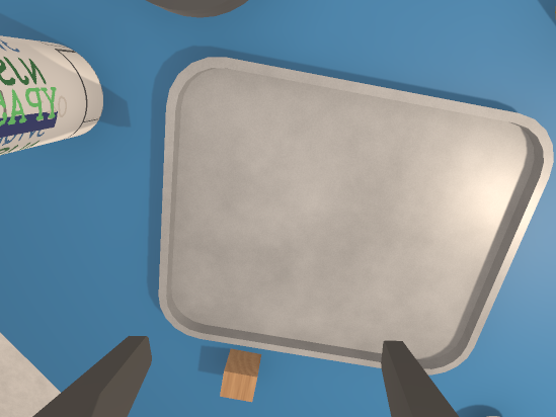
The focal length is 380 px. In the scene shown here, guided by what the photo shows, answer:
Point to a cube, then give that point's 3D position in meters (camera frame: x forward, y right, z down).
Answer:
(240,374), at (0.274, -0.027, 0.124)

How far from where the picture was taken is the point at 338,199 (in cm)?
24.9

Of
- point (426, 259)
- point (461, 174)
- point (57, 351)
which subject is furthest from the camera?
point (57, 351)

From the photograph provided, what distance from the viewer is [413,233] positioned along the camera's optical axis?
0.825 feet

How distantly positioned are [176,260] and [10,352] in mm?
1672

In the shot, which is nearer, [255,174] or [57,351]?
[255,174]

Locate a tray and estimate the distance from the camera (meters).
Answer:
(339, 213), 0.251 meters

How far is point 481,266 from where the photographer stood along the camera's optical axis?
255mm

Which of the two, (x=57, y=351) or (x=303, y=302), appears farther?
(x=57, y=351)

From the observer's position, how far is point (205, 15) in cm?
21.9

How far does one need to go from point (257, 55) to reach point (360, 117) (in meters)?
0.071

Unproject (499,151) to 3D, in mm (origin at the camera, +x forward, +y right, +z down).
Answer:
(230, 138, -35)

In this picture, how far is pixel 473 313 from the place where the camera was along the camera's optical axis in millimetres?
265

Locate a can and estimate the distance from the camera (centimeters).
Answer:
(6, 95), 16.5 centimeters

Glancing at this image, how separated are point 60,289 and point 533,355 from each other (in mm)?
369

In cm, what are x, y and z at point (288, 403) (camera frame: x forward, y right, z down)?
(31.2, 0.9, 16.7)

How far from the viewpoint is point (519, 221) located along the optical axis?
23.4cm

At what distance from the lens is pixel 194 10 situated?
0.666 feet

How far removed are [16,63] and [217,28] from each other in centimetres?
10.2

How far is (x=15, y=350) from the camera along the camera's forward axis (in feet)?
4.960
